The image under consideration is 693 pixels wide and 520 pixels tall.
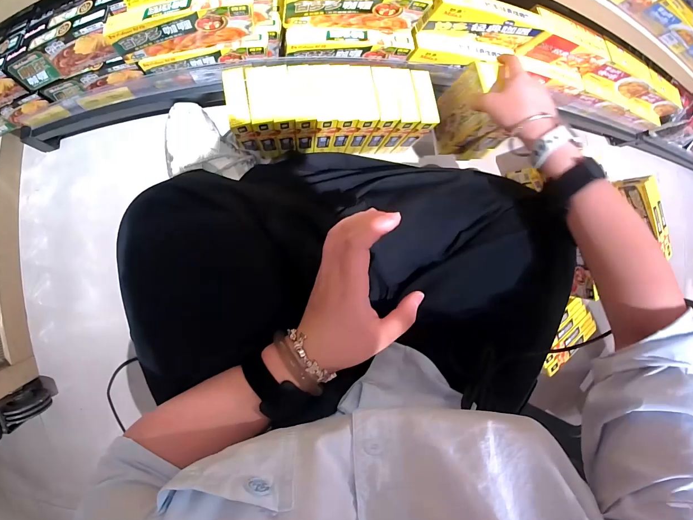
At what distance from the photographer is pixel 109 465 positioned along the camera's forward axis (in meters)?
0.198

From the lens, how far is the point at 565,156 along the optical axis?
9.60 inches

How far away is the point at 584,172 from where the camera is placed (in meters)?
0.231

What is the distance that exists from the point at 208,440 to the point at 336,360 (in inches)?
4.88

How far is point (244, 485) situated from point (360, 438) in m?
0.082

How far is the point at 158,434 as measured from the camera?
0.230 metres

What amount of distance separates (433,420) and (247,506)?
13.1 cm

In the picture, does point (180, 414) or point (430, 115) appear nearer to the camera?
point (180, 414)

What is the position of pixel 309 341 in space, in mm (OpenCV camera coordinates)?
(-29, 63, 262)

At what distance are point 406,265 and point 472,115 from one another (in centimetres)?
19.5

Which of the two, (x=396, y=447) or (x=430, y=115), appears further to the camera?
(x=430, y=115)

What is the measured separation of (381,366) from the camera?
1.234 ft

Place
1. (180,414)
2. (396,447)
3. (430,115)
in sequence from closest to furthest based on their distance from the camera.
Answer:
(396,447), (180,414), (430,115)

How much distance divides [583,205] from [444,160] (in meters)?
0.333

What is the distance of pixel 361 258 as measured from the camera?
24.2 cm

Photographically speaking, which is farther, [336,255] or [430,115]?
[430,115]

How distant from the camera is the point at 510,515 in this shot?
0.443 feet

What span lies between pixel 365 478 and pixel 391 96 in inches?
14.86

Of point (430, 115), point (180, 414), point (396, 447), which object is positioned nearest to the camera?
point (396, 447)

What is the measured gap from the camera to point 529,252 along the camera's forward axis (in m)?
0.314

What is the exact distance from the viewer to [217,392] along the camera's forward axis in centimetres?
25.6

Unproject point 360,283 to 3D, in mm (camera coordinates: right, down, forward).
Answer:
(10, 17, 248)

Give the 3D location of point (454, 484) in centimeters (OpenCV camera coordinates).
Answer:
(6.2, 12.6, 15.8)
